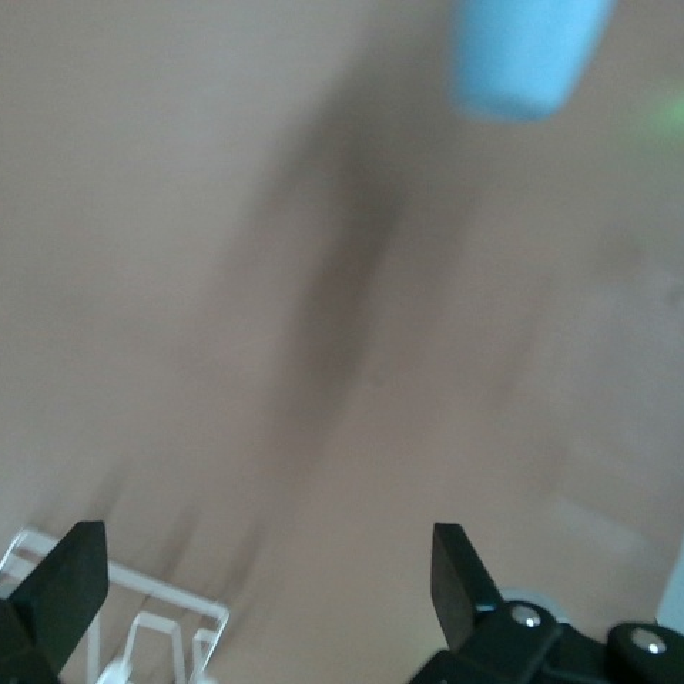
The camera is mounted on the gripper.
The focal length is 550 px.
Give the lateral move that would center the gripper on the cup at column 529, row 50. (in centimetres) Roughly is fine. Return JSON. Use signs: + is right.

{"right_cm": 13}

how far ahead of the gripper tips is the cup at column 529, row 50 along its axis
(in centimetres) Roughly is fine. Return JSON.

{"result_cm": 15}

